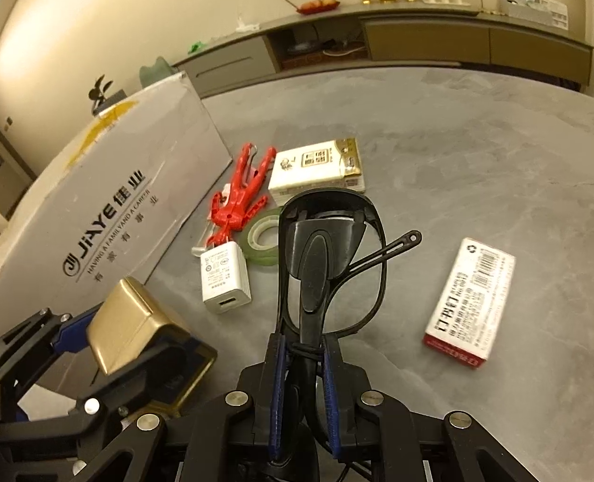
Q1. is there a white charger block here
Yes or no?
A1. Yes

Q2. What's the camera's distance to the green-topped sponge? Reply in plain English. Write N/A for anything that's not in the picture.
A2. N/A

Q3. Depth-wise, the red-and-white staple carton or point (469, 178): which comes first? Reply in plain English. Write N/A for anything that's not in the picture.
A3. The red-and-white staple carton is the nearer one.

